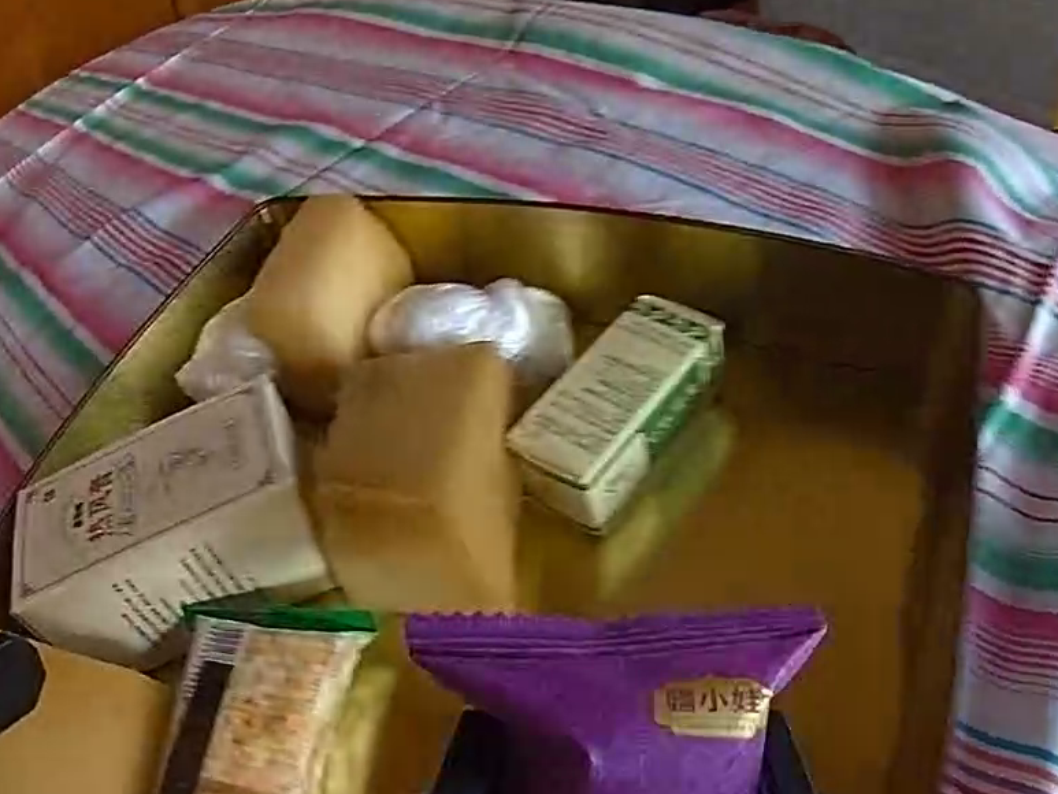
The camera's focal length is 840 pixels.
- To reach the gold tin tray @ x=856, y=373, does the purple snack packet need to go left or right, judging by the image?
1. left
2. right
- 2.
- in this photo, which way does the gold tin tray @ x=856, y=373 have to slide to end up at the small green carton @ x=619, y=407: right or left?
1. right
2. left
- 2.
- which direction in depth does the purple snack packet travel to get to the gold tin tray @ x=856, y=373: farther from the camera or closer to it?
1. closer
2. farther
- 2.
- If someone slid the purple snack packet over to the small green carton @ x=619, y=407, would it travel up or down in the frame?
1. up
2. down
- 1.
- Along the camera's depth axis, is the purple snack packet farther or closer than the small green carton @ x=619, y=407?
1. farther
2. closer
- 2.
- Which vertical direction in the image is the gold tin tray @ x=856, y=373 from the purple snack packet? Select up or down.
1. up
2. down
- 1.
- The gripper's maximum opening is 0.62 in. Is the small green carton @ x=619, y=407 too wide to go between the fingers?
1. Yes
2. No
- 1.
